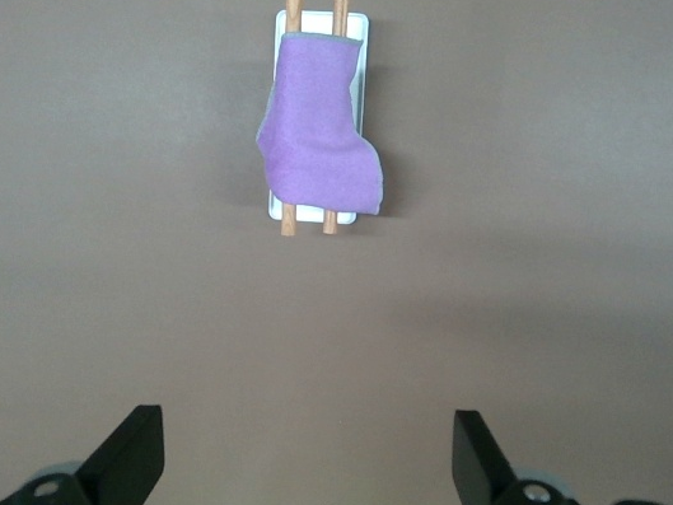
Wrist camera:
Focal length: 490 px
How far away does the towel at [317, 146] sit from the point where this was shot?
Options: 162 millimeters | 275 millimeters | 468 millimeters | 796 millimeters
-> 468 millimeters
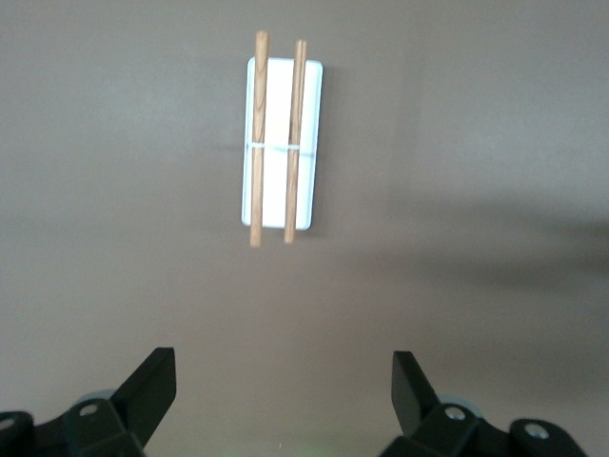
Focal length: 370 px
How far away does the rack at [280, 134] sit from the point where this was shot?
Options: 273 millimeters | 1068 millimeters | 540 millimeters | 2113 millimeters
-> 540 millimeters
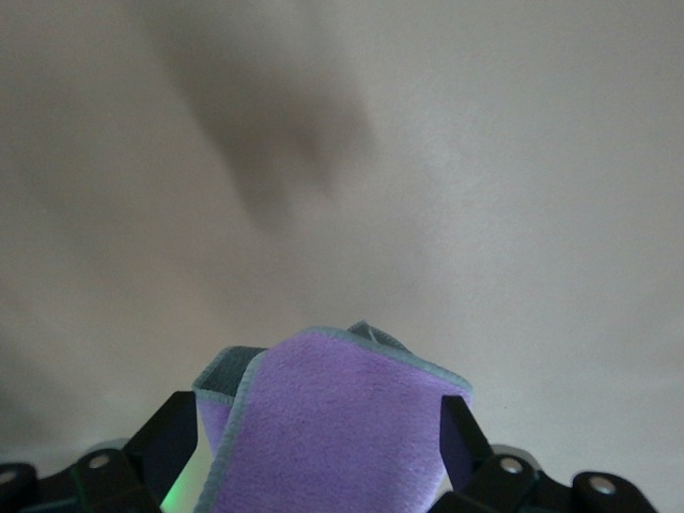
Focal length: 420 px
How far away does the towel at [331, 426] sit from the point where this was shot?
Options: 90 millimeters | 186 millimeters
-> 186 millimeters
